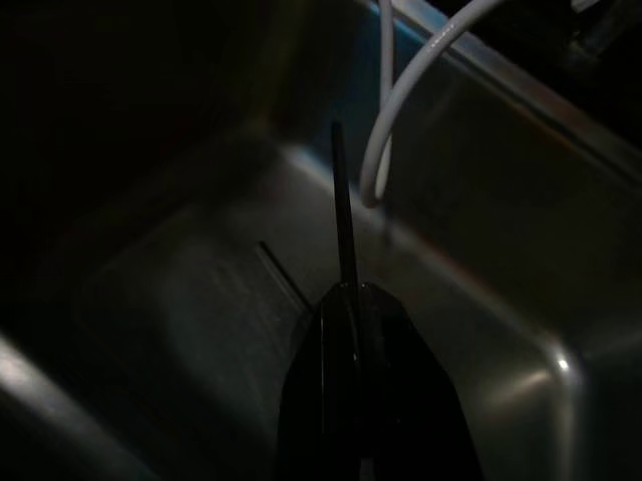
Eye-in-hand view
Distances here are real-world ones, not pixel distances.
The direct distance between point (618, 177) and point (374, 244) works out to 0.23 metres.
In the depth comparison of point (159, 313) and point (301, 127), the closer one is point (159, 313).
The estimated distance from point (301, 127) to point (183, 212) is 0.16 metres.
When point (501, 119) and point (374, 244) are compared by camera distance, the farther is point (374, 244).
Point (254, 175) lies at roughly 0.45 metres from the camera.
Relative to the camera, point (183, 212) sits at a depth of 0.40 metres.
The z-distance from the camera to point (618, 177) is 0.34 metres.
